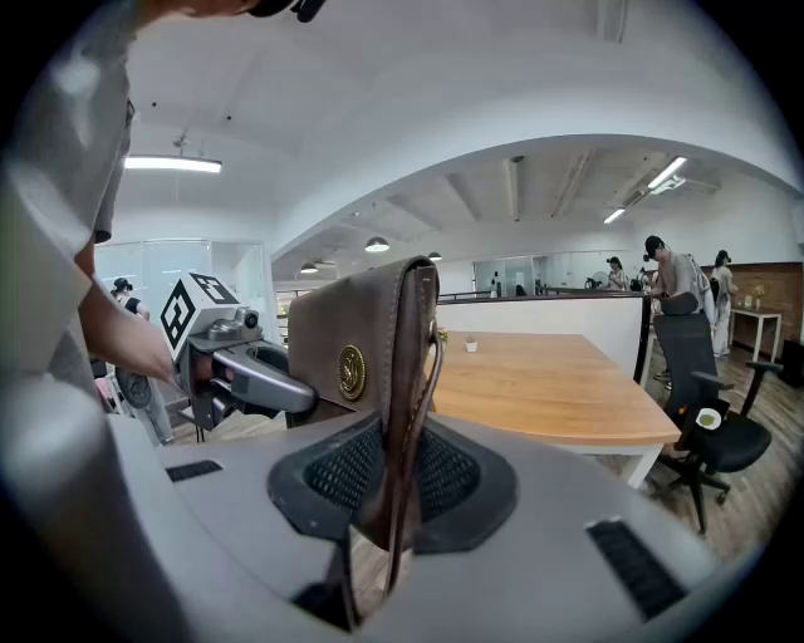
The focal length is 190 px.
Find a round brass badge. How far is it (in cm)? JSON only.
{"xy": [352, 371], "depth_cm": 11.0}
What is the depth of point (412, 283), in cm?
8.6
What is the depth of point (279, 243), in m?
2.92
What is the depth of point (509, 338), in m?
1.11
